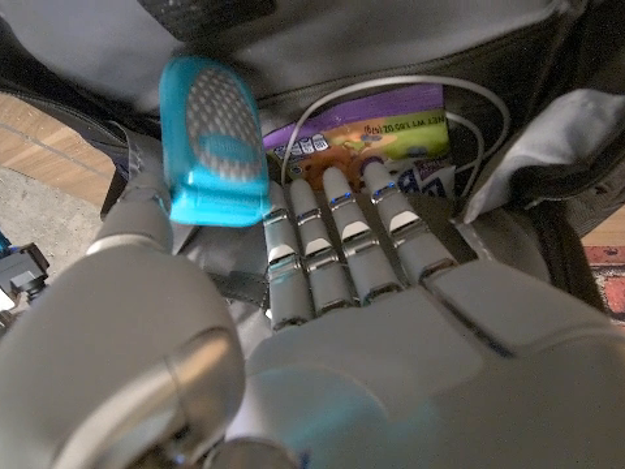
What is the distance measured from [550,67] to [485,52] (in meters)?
0.03

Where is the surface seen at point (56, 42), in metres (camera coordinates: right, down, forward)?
(-0.146, -0.100, 0.159)

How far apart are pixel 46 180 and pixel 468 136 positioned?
0.84 metres

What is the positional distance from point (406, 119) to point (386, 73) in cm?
3.5

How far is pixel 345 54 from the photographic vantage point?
156 mm

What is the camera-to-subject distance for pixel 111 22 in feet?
0.47

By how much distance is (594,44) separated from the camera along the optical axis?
0.401 feet

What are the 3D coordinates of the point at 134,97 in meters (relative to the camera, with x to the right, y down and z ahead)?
(-0.128, -0.091, 0.204)

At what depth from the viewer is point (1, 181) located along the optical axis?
595mm

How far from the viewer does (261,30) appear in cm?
14.7

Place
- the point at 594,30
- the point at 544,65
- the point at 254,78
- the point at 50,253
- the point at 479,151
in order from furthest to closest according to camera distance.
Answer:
the point at 50,253, the point at 479,151, the point at 254,78, the point at 544,65, the point at 594,30

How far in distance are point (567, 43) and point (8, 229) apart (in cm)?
91.1

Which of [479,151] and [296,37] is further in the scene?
[479,151]

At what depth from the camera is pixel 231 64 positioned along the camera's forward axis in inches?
6.62

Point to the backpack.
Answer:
[616, 117]

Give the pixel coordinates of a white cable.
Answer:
[504,113]

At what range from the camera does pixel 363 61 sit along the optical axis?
0.16 metres

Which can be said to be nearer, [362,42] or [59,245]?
[362,42]

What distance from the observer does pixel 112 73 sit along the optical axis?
183mm
